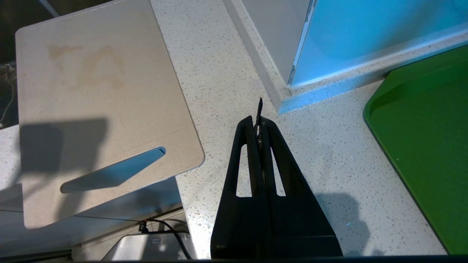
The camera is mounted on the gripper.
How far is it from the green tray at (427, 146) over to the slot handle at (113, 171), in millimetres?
~447 millimetres.

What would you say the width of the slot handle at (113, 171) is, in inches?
~1.2 inches.

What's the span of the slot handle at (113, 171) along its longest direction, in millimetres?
~137 millimetres.

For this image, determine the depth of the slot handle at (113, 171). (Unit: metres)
~0.333 metres.

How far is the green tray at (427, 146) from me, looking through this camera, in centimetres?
~33.1 centimetres.

